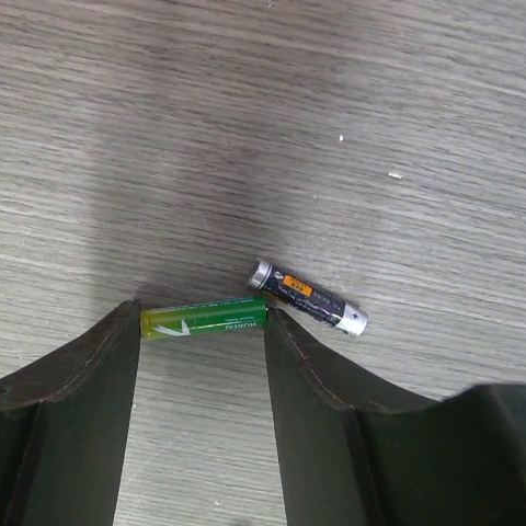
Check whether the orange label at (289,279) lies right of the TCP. Yes
